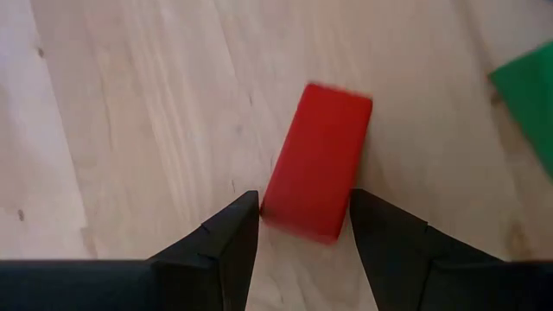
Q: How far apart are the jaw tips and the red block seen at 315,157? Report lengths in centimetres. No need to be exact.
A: 2 cm.
